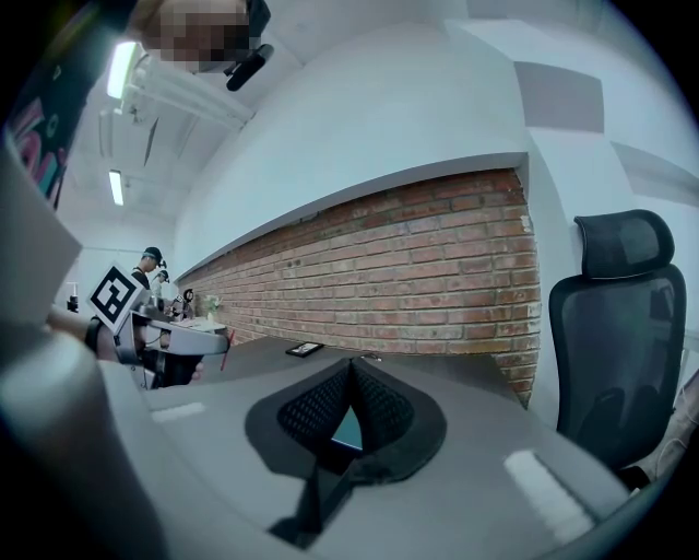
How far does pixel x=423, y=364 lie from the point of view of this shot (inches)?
Close to 19.4 in.
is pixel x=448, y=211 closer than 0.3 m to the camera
no
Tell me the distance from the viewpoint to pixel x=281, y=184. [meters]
I'd estimate 0.758 m.
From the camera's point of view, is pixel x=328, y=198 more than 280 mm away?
yes
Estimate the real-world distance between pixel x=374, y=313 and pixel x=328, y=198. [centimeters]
About 51.1 cm.
